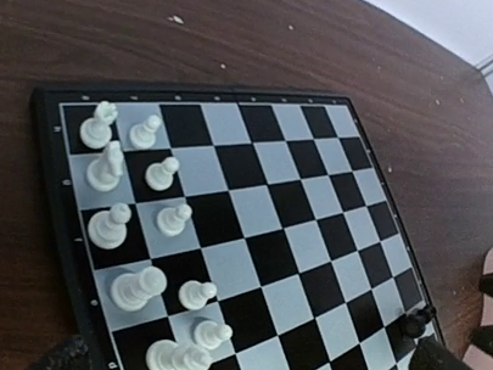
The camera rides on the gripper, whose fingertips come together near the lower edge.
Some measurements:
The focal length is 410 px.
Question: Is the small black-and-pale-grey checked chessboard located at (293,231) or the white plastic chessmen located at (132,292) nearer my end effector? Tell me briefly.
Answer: The closer one is the white plastic chessmen.

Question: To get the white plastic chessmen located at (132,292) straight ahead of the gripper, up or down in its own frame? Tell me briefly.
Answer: Shift down.

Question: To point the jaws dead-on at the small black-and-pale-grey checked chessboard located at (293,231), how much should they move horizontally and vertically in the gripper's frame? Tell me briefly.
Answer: It's 29 mm to the right and 74 mm down.

